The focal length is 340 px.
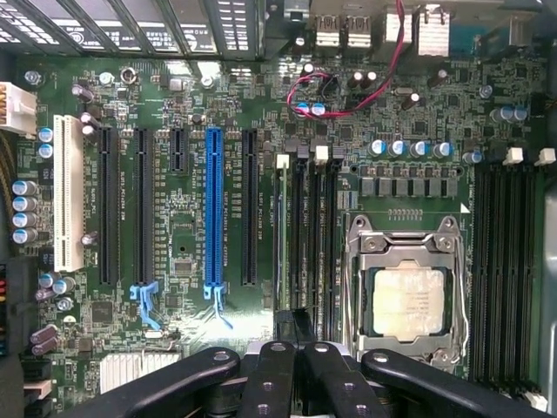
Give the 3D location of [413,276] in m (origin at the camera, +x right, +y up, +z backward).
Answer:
(0.082, -0.038, -0.206)

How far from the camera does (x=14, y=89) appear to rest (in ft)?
0.585

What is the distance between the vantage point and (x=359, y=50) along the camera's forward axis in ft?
0.641

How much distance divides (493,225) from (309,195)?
117 mm

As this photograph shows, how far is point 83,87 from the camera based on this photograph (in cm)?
19.1

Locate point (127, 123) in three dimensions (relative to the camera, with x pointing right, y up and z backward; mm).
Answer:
(-89, 53, -201)

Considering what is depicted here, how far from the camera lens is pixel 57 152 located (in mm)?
185

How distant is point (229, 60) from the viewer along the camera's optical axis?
0.667ft

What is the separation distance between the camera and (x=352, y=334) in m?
0.209

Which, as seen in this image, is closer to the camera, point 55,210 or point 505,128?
point 55,210

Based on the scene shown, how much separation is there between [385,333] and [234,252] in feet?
0.340

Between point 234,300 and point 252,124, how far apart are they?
10.6cm

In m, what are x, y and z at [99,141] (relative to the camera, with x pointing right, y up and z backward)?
(-0.100, 0.040, -0.192)

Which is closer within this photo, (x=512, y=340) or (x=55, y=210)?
(x=55, y=210)

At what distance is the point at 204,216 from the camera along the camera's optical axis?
205 mm

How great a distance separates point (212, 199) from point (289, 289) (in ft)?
0.230

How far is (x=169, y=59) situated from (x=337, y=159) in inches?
4.54

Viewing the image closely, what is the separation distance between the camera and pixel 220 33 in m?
0.171

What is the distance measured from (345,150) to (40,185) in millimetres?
180

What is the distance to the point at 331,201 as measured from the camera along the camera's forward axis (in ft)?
0.678
